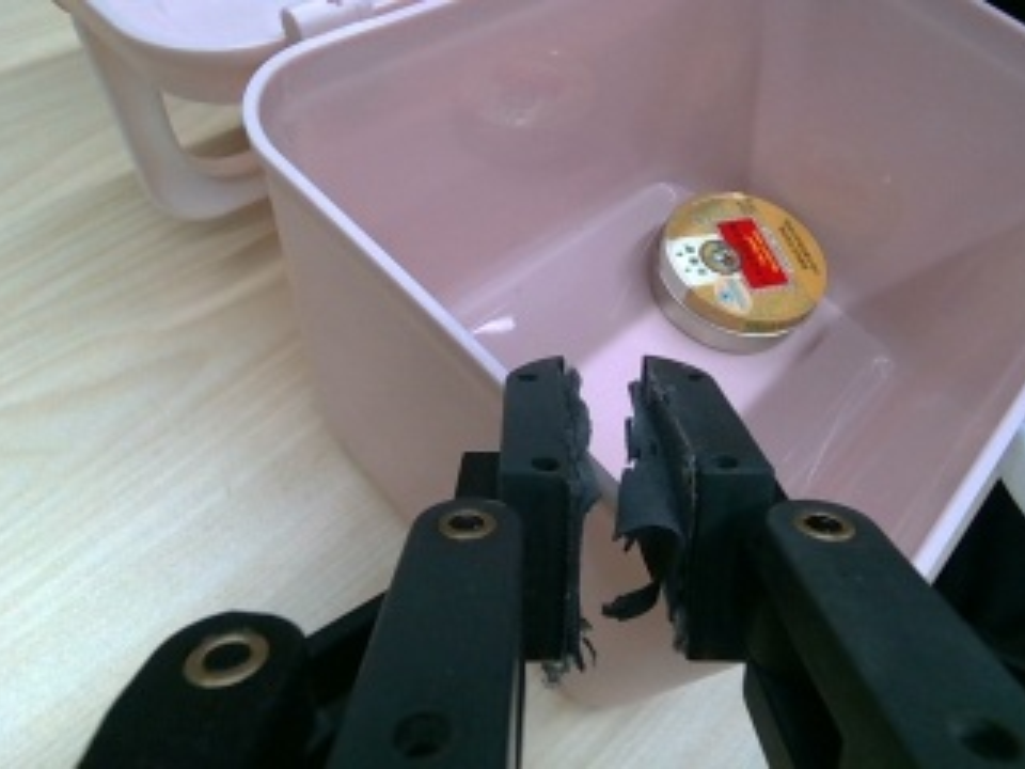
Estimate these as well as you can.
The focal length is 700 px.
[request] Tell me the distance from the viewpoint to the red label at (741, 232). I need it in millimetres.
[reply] Maybe 292 millimetres.
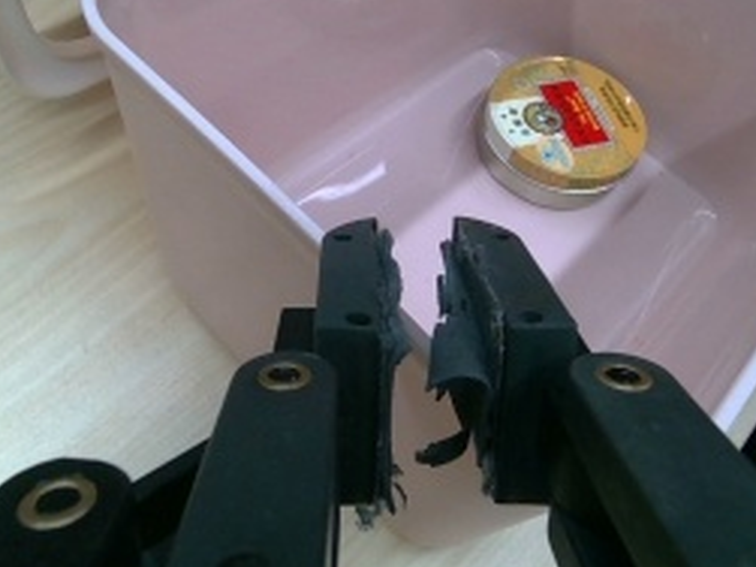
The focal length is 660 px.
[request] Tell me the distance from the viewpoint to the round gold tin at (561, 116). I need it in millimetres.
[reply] Maybe 281 millimetres.
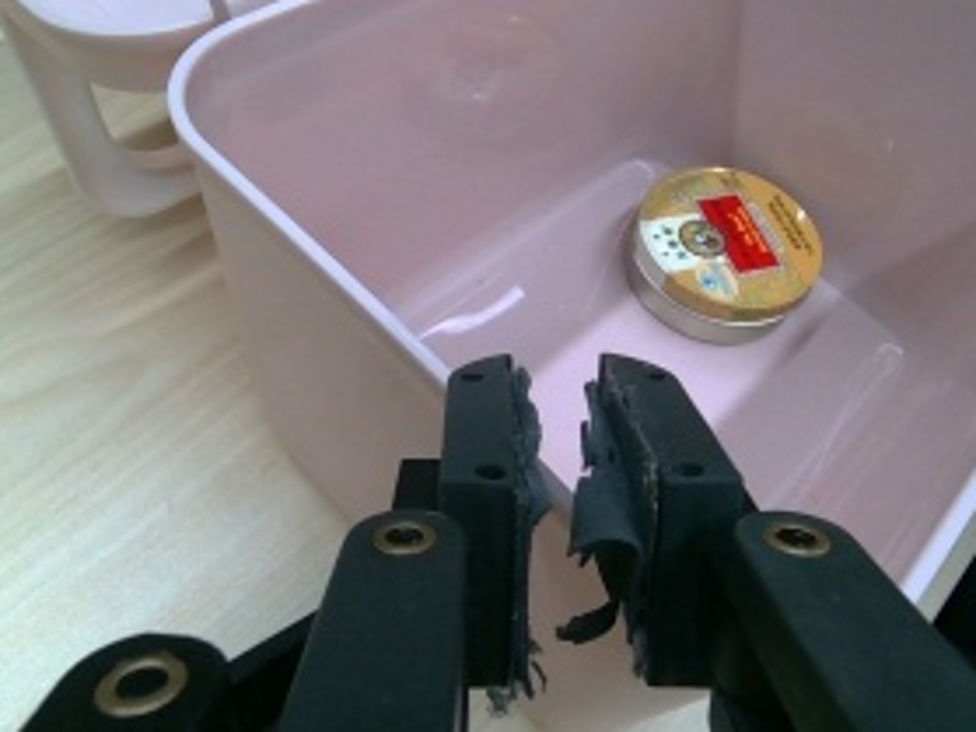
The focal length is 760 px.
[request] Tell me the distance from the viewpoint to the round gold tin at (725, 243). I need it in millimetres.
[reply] Maybe 280 millimetres.
